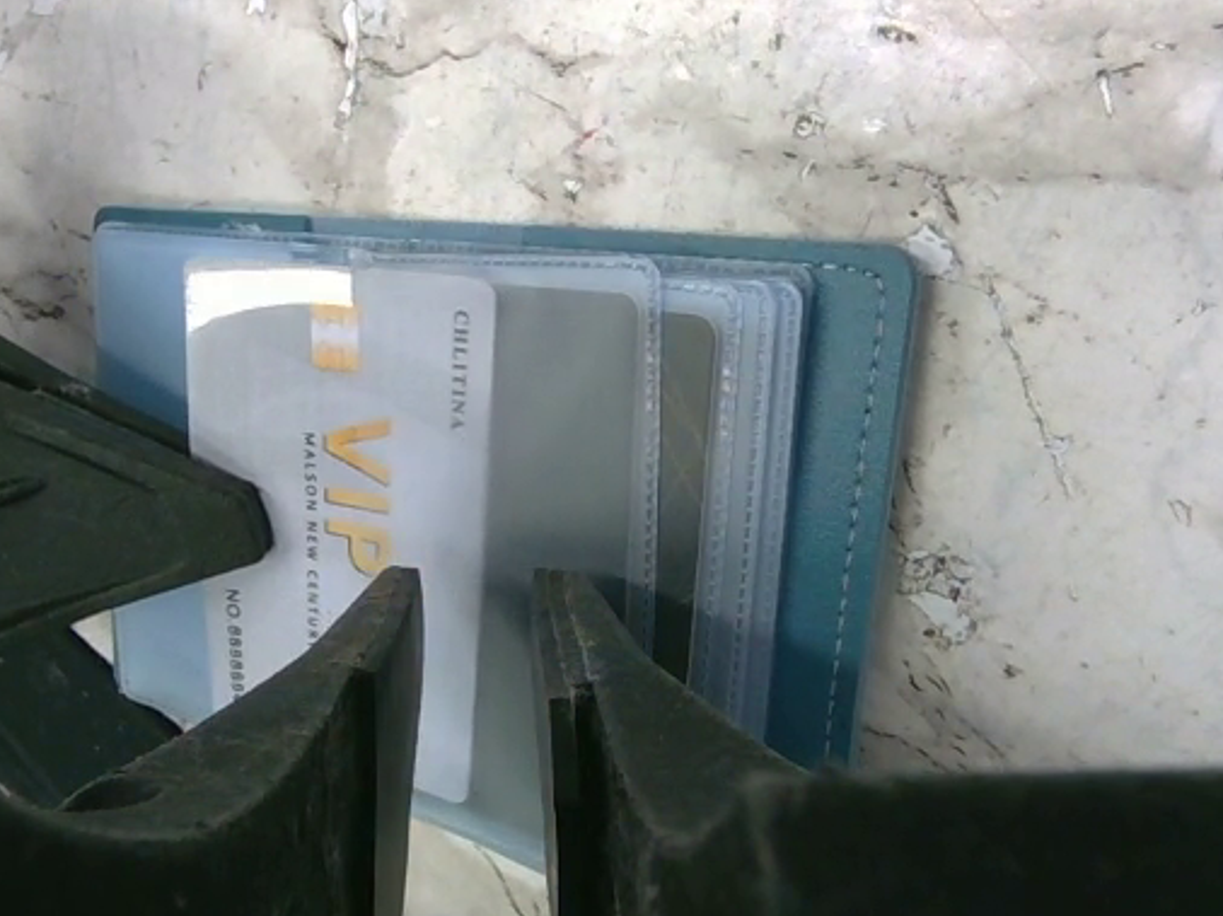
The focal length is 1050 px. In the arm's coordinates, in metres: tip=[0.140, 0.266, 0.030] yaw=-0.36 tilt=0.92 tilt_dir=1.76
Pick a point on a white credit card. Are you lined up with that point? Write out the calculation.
White credit card: at (339, 358)
Where the gripper would land if lowered straight down: (518, 577)
Gap right in the image ≈ -0.032 m
Gap up in the image ≈ 0.032 m
Image right, in the arm's axes = (cos(yaw), sin(yaw)) = (cos(-0.36), sin(-0.36)) = (0.936, -0.352)
Image up, in the arm's axes = (-sin(yaw), cos(yaw)) = (0.352, 0.936)
Move = gap right * image right + gap up * image up = -0.032 * (0.936, -0.352) + 0.032 * (0.352, 0.936) = (-0.019, 0.041) m
New position = tip + move = (0.140, 0.266) + (-0.019, 0.041) = (0.121, 0.307) m
Distance to move = sqrt((-0.019)^2 + 0.041^2) = 0.045 m
Lined up (within 0.02 m)? 0.045 >= 0.02, so no
